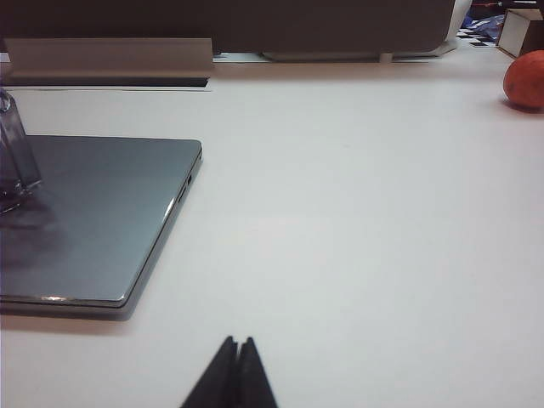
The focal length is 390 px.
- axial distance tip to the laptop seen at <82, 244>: 0.165 m
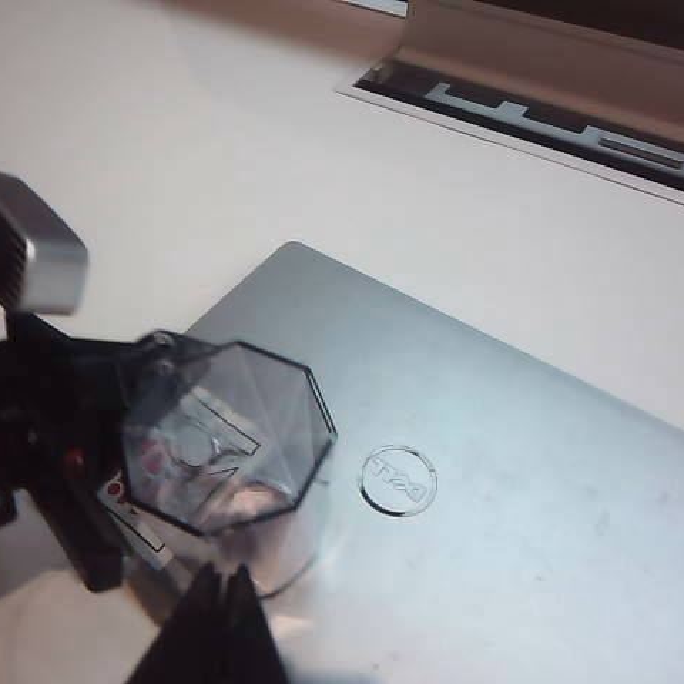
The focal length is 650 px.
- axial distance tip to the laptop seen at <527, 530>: 0.161 m
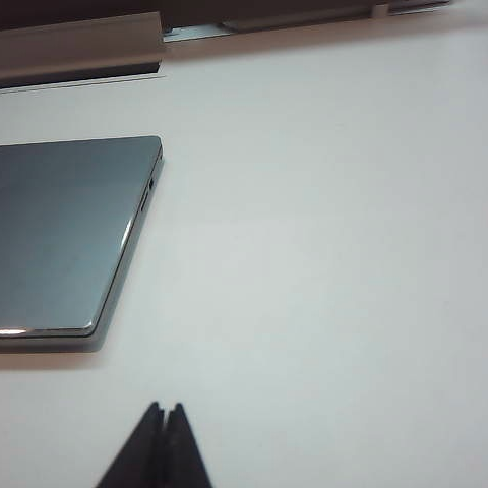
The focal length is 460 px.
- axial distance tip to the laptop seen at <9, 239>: 0.211 m
